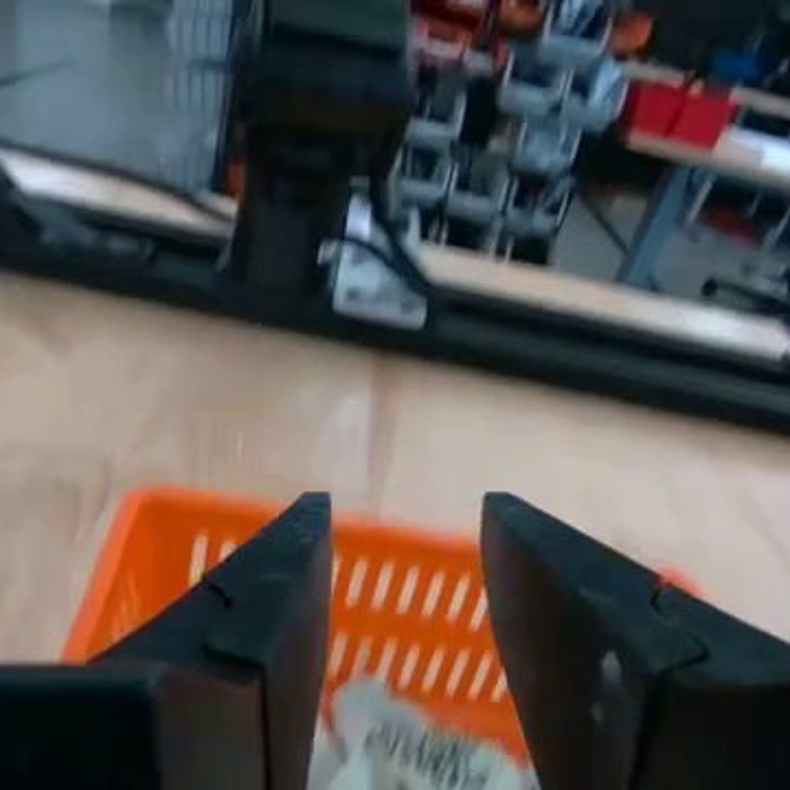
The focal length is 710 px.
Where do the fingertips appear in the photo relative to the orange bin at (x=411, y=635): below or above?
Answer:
Above
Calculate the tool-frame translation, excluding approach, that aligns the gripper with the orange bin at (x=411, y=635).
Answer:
Right 10 mm, down 73 mm
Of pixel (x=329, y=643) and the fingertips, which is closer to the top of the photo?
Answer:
The fingertips
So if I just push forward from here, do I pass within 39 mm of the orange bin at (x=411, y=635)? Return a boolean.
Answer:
False
